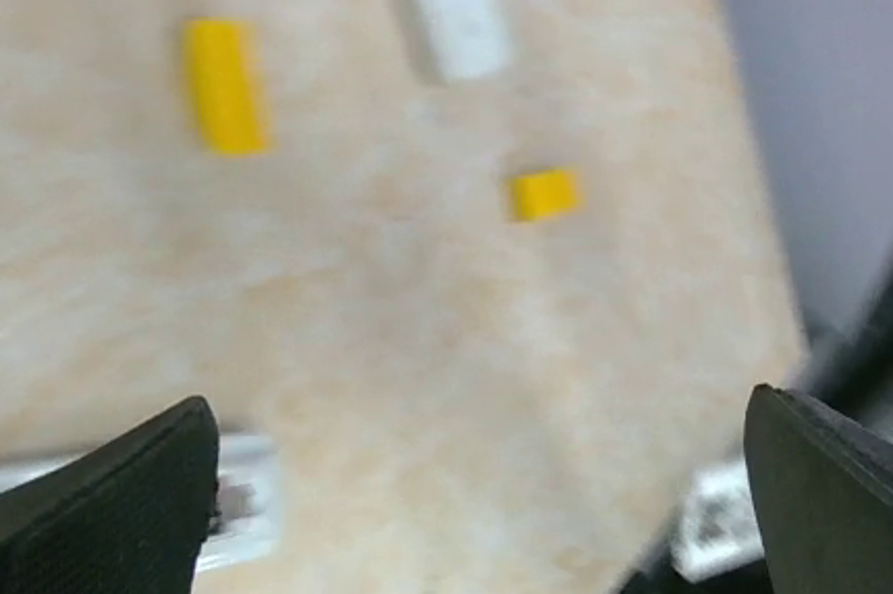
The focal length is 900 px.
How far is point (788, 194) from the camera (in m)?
0.822
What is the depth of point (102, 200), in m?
0.328
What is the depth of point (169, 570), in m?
0.121
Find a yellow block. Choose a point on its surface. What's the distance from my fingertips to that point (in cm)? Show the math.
Where the fingertips would meet: pixel (494, 412), depth ≈ 14.9 cm
Yellow block: pixel (225, 84), depth ≈ 35.3 cm
Forward = object depth − fingertip depth = 35.3 − 14.9 = 20.4 cm
Right of the fingertips ≈ -10.6 cm
Down from the fingertips ≈ -10.2 cm
Straight-line distance = √(forward² + right² + down²) = √(20.4² + (-10.6)² + (-10.2)²) = 25.2 cm
